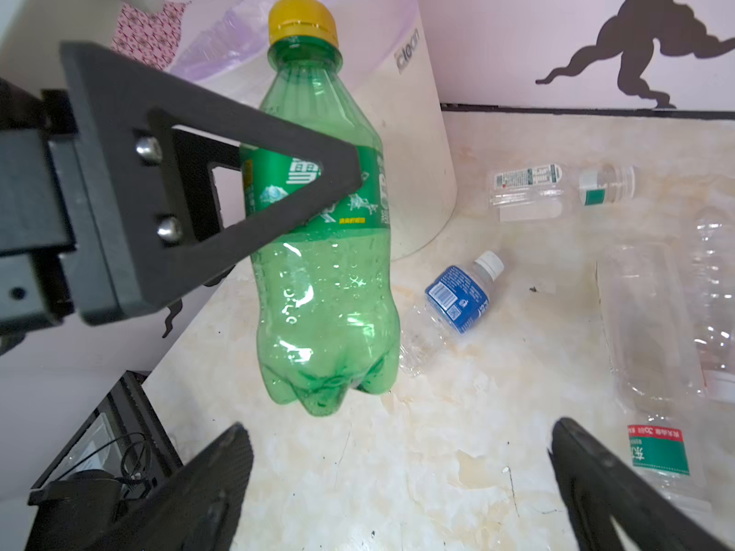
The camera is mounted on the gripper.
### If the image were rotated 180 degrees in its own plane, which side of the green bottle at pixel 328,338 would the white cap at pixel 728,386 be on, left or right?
Left

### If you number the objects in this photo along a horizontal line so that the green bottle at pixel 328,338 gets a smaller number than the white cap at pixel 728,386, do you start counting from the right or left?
Left

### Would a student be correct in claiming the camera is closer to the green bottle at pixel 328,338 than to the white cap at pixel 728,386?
Yes

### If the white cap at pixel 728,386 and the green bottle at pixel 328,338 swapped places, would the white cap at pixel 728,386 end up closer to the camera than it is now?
Yes

